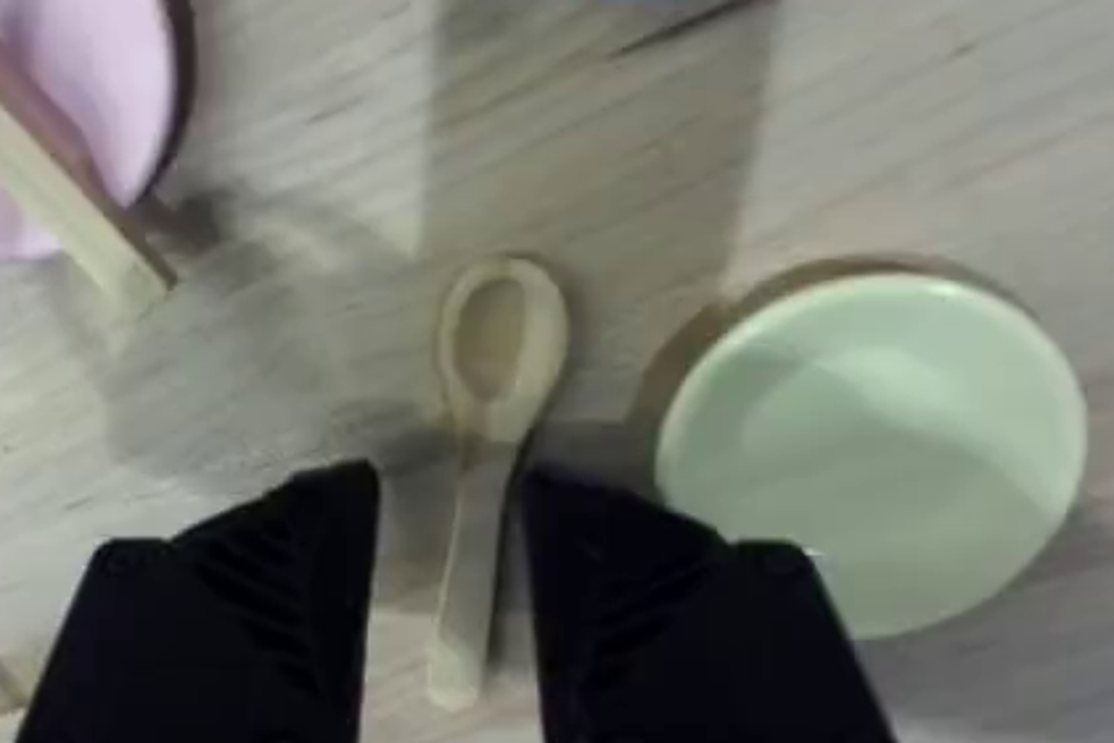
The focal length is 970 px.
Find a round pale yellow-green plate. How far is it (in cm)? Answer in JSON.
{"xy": [874, 440], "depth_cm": 19.4}
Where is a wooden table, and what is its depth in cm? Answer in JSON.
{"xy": [1067, 122], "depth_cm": 16.9}
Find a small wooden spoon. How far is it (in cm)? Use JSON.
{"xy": [485, 466], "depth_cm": 20.7}
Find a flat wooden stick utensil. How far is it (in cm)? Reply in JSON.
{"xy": [11, 128], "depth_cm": 17.2}
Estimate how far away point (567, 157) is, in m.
0.180
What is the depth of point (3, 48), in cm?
17.6
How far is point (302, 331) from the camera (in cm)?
20.0
